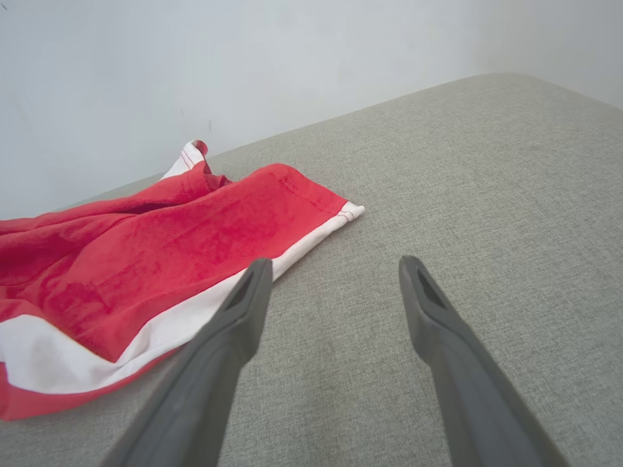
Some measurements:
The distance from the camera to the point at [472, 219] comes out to 200 mm.
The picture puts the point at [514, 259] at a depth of 169 mm.
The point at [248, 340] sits 88 mm from the camera.
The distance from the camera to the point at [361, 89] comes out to 562 mm.
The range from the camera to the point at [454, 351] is 68 mm.
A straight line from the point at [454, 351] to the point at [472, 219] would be 156 mm long.
